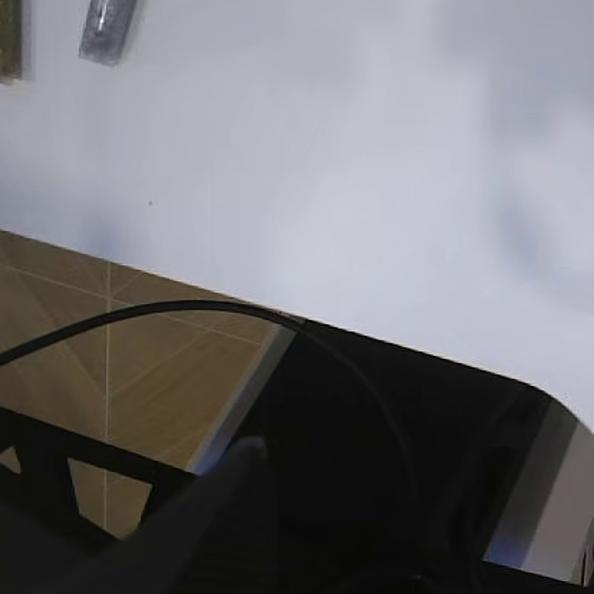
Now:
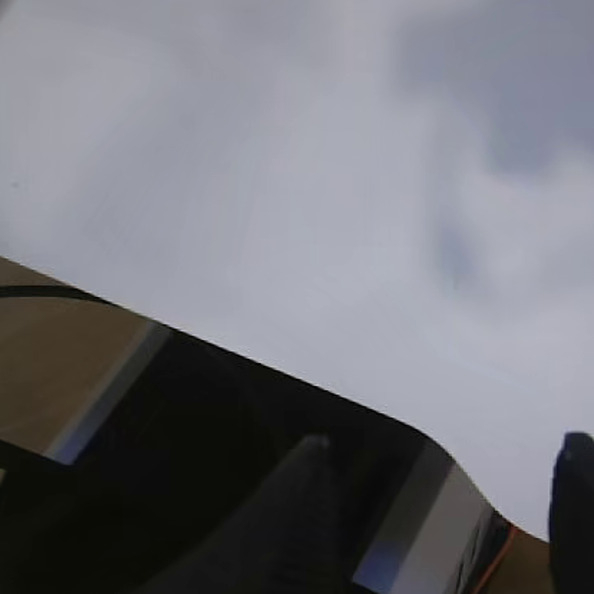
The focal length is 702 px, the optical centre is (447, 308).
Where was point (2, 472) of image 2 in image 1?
[150, 487]
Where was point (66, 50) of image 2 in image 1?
[183, 73]
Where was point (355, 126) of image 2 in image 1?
[447, 102]
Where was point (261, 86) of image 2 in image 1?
[358, 78]
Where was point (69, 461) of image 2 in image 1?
[204, 471]
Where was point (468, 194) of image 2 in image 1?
[561, 150]
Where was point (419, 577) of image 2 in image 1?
[545, 567]
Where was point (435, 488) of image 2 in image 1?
[551, 478]
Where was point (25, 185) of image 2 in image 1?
[158, 201]
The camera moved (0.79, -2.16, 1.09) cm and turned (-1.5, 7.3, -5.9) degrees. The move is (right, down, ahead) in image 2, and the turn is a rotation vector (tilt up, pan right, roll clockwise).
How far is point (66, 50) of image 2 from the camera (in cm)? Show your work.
Match in image 1: (183, 73)
Lens distortion: small
With the camera's turn undone = (183, 73) rotated by (1.5, -7.3, 5.9) degrees = (101, 6)
Disparity in y = 6 − 50 = -44 px
Pixels from centre = 6 − 308 = -302 px
Depth = (focal length × move down − pixels from centre × move ahead) / disparity = (702 × (-2.16) − (-302) × 1.09) / (-44) = (-1516.32 − (-329.18)) / (-44) = -1187.14 / (-44) = 27.0 cm
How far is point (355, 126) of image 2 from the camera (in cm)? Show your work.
Match in image 1: (447, 102)
Lens distortion: small
With the camera's turn undone = (447, 102) rotated by (1.5, -7.3, 5.9) degrees = (379, 77)
Disparity in y = 77 − 126 = -49 px
Pixels from centre = 77 − 308 = -231 px
Depth = (focal length × move down − pixels from centre × move ahead) / disparity = (702 × (-2.16) − (-231) × 1.09) / (-49) = (-1516.32 − (-251.79)) / (-49) = -1264.53 / (-49) = 25.8 cm
